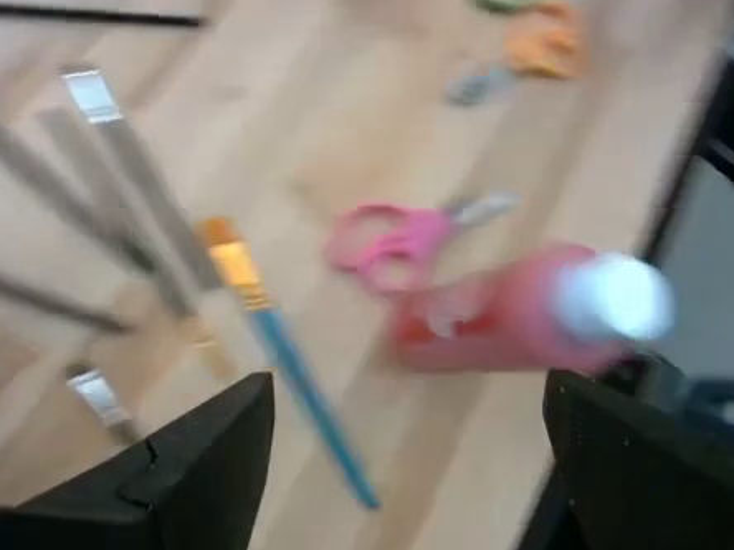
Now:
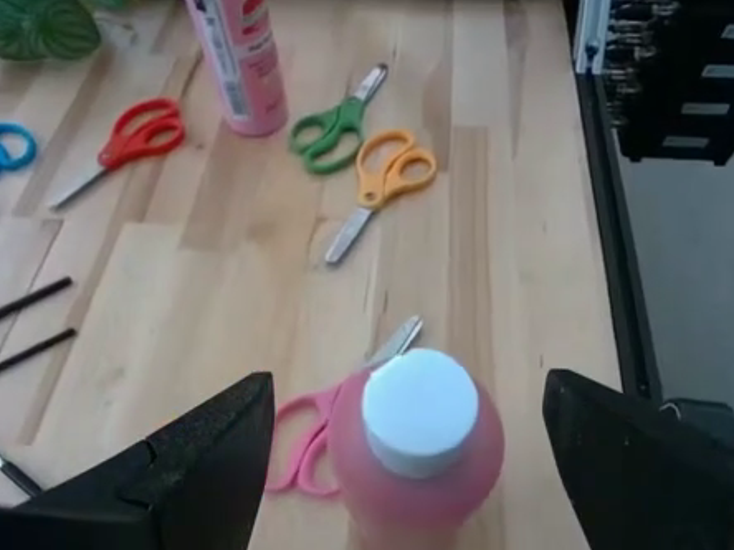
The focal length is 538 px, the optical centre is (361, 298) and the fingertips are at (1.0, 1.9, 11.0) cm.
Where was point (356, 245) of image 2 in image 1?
[487, 97]
